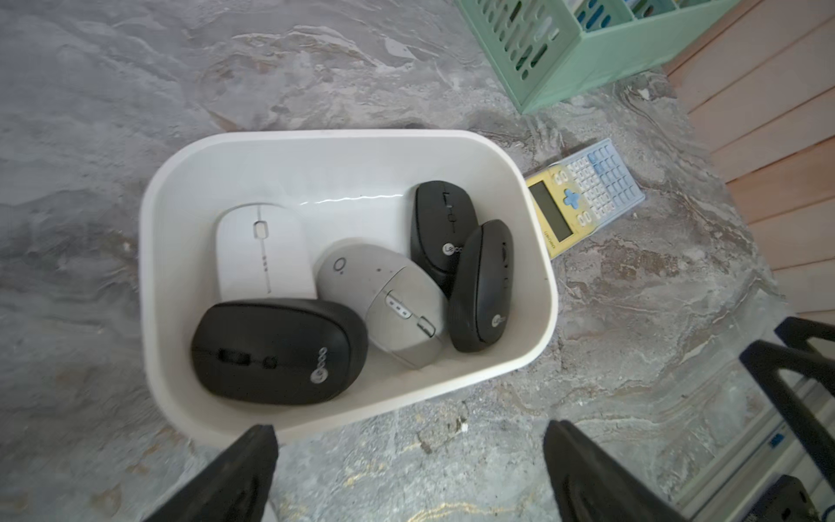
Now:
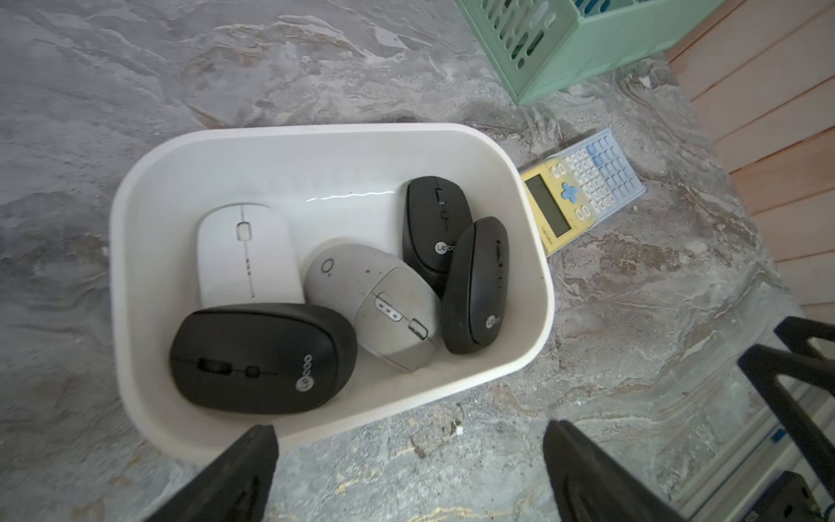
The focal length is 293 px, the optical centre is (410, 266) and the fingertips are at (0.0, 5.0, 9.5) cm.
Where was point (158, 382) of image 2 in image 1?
[181, 371]
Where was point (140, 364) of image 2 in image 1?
[165, 352]
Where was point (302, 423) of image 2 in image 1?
[314, 414]
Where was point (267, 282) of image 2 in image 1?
[283, 278]
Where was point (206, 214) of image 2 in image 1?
[225, 213]
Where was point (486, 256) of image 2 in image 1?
[493, 257]
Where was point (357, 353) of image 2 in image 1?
[368, 348]
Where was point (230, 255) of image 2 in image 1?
[247, 252]
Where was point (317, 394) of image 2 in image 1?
[330, 386]
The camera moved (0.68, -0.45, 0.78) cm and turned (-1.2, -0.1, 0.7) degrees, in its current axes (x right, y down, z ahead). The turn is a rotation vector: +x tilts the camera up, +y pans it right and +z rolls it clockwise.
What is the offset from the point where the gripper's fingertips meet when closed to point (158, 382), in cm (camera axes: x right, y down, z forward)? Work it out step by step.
Same point in image 1: (181, 371)
Lens distortion: small
Without the rotation = (181, 371) rotated by (1.2, 0.1, -0.7) degrees = (185, 367)
Shift in x = 185 − 158 = 27 px
Pixels from centre = 185 − 410 = -225 px
Depth = (focal length × move right − pixels from centre × move ahead) ÷ shift = (293 × 0.68 − (-225) × 0.78) ÷ 27 = (199.24 − (-175.5)) ÷ 27 = 374.74 ÷ 27 = 13.9 cm
Right of the camera ≈ -12.0 cm
Down from the camera ≈ 5.1 cm
Offset = (right, down, depth) − fingertips = (-12.0, 5.1, 13.9) − (0.0, 5.0, 9.5) = (-12.0, 0.1, 4.4) cm
Between the fingers? no
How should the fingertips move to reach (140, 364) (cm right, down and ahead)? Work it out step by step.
Same point in image 1: (165, 352)
Lens distortion: small
Without the rotation = (165, 352) rotated by (1.2, 0.1, -0.7) degrees = (168, 348)
Shift in x = 168 − 140 = 28 px
Pixels from centre = 168 − 410 = -242 px
Depth = (focal length × move right − pixels from centre × move ahead) ÷ shift = (293 × 0.68 − (-242) × 0.78) ÷ 28 = (199.24 − (-188.76)) ÷ 28 = 388 ÷ 28 = 13.9 cm
Right of the camera ≈ -12.8 cm
Down from the camera ≈ 4.3 cm
Offset = (right, down, depth) − fingertips = (-12.8, 4.3, 13.9) − (0.0, 5.0, 9.5) = (-12.8, -0.7, 4.4) cm
Between the fingers? no
